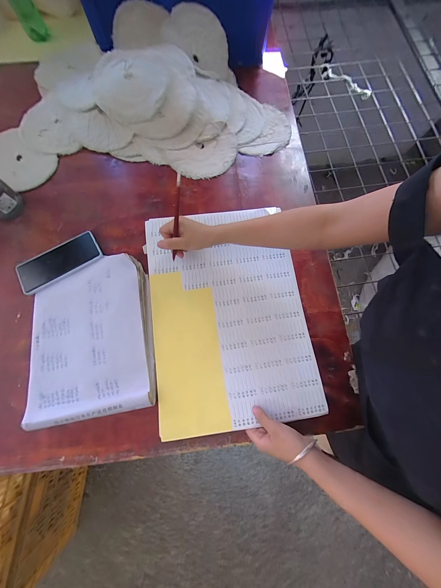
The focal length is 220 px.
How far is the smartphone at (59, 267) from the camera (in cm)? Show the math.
Edges: (19, 282), (97, 243)
Actual size across the line of sight ≈ 18.6 cm
Size in pixels = √((97 - 19)² + (282 - 243)²) = 87 px
Depth = focal length × actual size / size in pixels = 220 × 18.6 / 87 = 47.0 cm
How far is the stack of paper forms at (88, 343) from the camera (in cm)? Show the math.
Edges: (101, 257), (101, 417)
Actual size across the line of sight ≈ 31.1 cm
Size in pixels = 417 - 257 = 160 px
Depth = focal length × actual size / size in pixels = 220 × 31.1 / 160 = 42.8 cm
